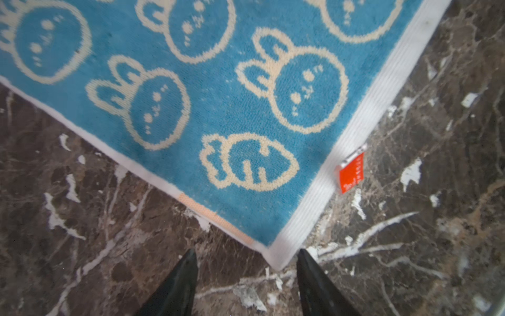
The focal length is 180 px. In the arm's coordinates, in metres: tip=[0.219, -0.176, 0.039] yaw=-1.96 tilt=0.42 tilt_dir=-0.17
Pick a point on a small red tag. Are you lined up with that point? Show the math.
Small red tag: pixel (348, 172)
Where the gripper would land: (247, 233)
Gap right in the picture ≈ 0.058 m
Gap up in the picture ≈ 0.042 m
Picture right, in the arm's axes = (cos(yaw), sin(yaw)) = (cos(-1.96), sin(-1.96)) = (-0.379, -0.925)
Picture up, in the arm's axes = (-sin(yaw), cos(yaw)) = (0.925, -0.379)
Move = gap right * picture right + gap up * picture up = 0.058 * (-0.379, -0.925) + 0.042 * (0.925, -0.379) = (0.017, -0.070) m
Target = tip + move = (0.219, -0.176) + (0.017, -0.070) = (0.236, -0.246) m
Length of the move = sqrt(0.017^2 + (-0.070)^2) = 0.072 m
Lined up (within 0.02 m)? 0.072 >= 0.02, so no
